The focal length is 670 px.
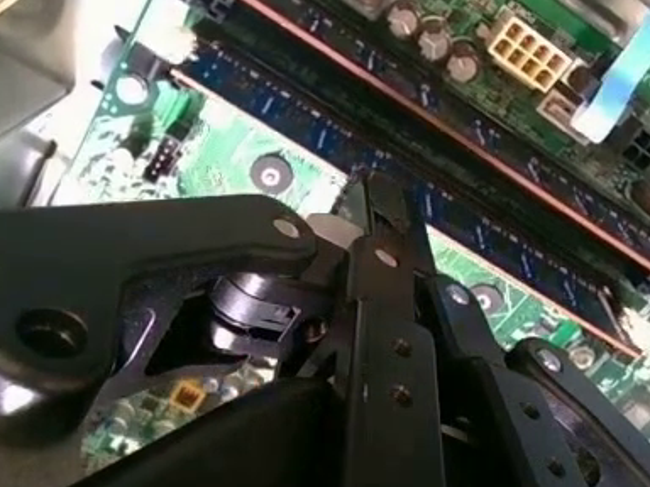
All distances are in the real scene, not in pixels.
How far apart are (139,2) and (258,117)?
0.06 m

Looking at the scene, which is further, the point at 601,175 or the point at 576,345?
the point at 576,345

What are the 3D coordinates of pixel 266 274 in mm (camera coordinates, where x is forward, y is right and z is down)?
(106, -9, 5)

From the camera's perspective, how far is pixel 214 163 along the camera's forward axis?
0.19 meters

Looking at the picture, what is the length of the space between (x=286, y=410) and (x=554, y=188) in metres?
0.10

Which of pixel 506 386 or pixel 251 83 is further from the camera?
pixel 251 83

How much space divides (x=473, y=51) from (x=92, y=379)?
0.404 feet

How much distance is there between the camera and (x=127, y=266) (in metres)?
0.08

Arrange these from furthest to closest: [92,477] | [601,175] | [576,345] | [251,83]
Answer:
[576,345] > [601,175] > [251,83] > [92,477]

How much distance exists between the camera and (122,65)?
0.18m

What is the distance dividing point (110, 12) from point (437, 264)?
4.53 inches

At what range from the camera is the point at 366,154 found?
0.16 metres

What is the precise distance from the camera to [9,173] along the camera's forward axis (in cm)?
17.9

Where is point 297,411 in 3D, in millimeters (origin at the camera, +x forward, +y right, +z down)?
(82, -3, 20)

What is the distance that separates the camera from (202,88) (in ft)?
0.49

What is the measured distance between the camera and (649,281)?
17.9cm

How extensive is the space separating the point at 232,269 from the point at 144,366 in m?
0.02

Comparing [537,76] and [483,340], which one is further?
[537,76]

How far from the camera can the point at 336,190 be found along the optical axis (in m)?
0.19

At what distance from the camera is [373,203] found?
0.462ft

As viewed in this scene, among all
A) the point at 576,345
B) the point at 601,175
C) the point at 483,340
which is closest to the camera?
the point at 483,340

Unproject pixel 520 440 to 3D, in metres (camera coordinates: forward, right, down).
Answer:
(0.082, 0.024, 0.025)

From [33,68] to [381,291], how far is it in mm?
131
